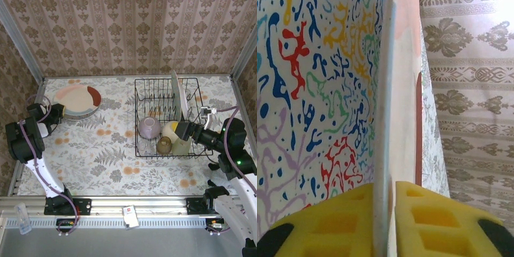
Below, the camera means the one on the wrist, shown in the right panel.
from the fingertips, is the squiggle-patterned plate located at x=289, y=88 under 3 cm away No.
